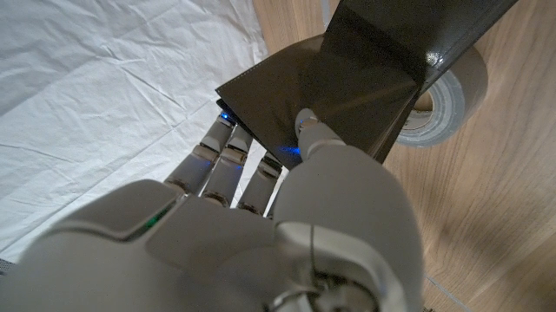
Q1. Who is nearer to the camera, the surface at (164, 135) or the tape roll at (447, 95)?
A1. tape roll at (447, 95)

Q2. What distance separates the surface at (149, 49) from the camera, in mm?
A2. 431

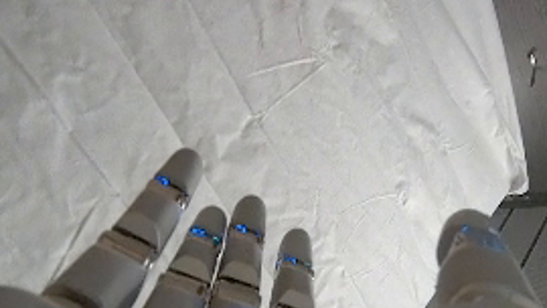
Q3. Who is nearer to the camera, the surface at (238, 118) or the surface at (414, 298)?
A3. surface at (238, 118)

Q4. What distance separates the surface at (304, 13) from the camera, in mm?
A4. 777

